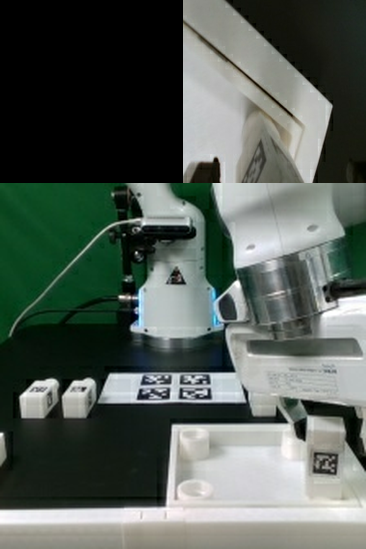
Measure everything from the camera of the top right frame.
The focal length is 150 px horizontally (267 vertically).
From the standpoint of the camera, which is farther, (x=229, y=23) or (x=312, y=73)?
(x=312, y=73)

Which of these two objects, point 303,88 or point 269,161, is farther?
point 303,88

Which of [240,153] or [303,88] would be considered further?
[240,153]

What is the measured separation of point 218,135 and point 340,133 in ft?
0.432

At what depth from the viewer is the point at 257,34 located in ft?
0.374

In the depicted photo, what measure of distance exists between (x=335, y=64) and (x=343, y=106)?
0.096 feet

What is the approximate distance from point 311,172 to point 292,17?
3.33 inches

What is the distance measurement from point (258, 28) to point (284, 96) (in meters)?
0.047

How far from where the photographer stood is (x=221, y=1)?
106 millimetres

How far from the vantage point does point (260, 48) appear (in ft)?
0.378

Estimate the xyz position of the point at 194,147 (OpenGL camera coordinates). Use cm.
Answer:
(-7.2, -2.8, -13.6)

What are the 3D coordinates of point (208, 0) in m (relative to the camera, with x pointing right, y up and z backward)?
(-0.045, 0.035, -0.104)

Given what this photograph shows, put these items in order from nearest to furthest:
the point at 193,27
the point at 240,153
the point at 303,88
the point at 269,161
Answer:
the point at 269,161 < the point at 193,27 < the point at 303,88 < the point at 240,153

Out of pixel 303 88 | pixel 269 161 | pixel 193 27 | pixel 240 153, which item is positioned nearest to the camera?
pixel 269 161

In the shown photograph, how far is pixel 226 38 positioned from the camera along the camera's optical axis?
0.359ft

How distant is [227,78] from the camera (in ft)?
0.373

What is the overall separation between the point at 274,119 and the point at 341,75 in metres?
0.089

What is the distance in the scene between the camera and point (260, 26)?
5.66 inches

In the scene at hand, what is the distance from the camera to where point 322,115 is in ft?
0.438

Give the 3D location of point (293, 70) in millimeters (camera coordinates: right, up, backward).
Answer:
(15, 9, -123)

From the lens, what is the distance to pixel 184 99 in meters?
0.131

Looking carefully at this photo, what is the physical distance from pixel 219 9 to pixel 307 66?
0.092 meters

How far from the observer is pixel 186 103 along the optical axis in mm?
132
